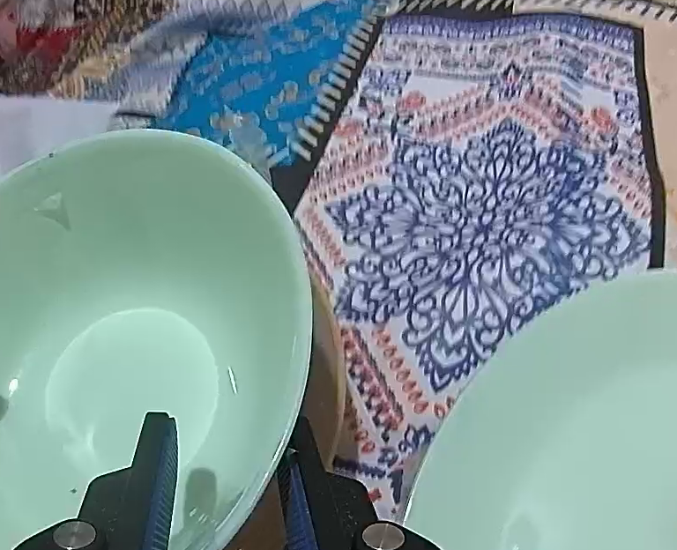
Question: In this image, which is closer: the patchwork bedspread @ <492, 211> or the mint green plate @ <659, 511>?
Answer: The mint green plate is nearer the lens.

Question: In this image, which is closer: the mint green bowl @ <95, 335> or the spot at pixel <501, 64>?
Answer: The mint green bowl @ <95, 335> is nearer the lens.

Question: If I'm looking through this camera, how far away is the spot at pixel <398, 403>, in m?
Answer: Maybe 0.196 meters.

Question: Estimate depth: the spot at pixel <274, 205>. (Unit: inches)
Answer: 4.8 inches.

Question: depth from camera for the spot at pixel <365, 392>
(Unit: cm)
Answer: The spot at pixel <365, 392> sits about 20.2 centimeters away.

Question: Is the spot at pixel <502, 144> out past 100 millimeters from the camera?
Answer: Yes.

